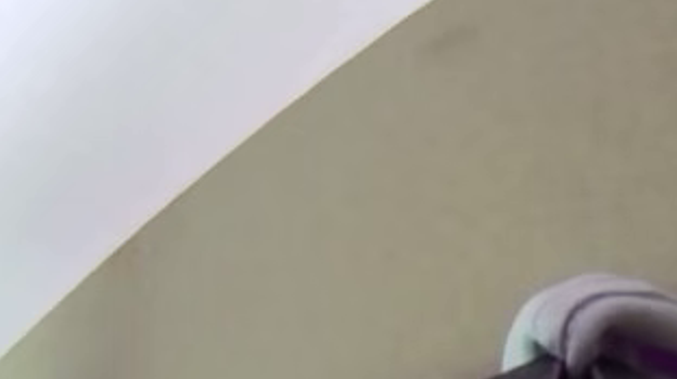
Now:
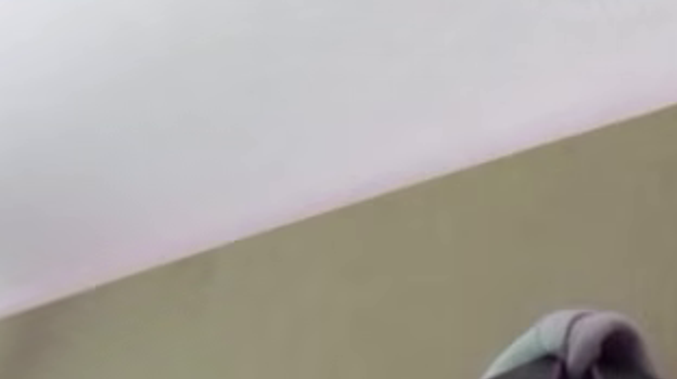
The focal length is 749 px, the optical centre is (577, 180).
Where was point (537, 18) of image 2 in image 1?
[282, 16]
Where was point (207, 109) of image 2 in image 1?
[111, 134]
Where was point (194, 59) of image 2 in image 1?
[95, 104]
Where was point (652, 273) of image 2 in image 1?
[371, 138]
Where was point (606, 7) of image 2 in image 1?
out of view
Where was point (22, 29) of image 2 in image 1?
out of view
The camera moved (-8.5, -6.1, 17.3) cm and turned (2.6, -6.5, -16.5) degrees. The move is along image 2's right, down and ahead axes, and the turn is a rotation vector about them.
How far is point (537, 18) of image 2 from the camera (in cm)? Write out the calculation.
Same point in image 1: (282, 16)
Lens distortion: too large to triangulate
Depth ≈ 28.1 cm
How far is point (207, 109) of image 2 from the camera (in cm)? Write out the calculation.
Same point in image 1: (111, 134)
Lens distortion: too large to triangulate
Depth ≈ 30.3 cm
